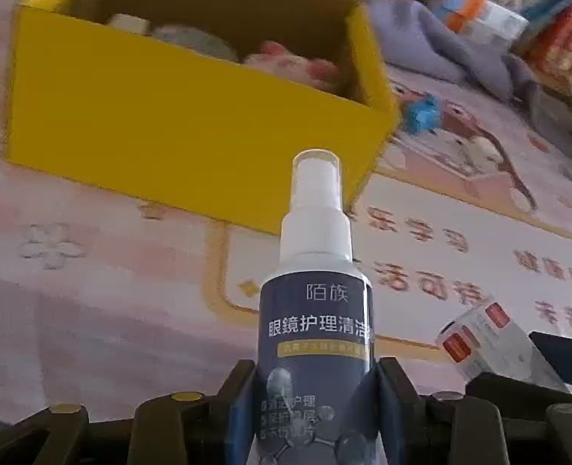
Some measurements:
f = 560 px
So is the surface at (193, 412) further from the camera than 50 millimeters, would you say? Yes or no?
yes
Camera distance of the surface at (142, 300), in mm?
316
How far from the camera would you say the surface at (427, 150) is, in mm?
576
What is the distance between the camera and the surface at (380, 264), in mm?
415
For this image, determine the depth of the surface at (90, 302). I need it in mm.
300
